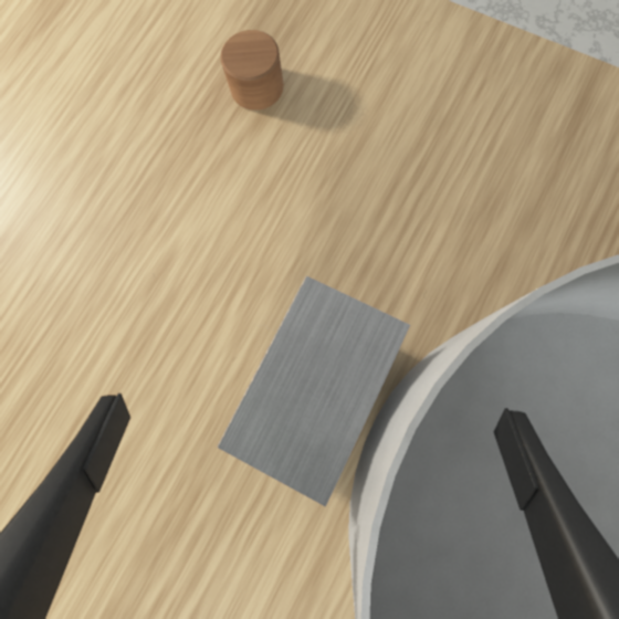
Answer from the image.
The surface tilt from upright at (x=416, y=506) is 90°.
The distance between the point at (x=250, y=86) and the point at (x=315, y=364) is 16 cm.
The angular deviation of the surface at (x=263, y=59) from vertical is 90°.
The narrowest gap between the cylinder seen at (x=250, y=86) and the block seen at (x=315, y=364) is 12 cm.
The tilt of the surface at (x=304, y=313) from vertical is 90°.
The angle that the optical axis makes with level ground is 78°.
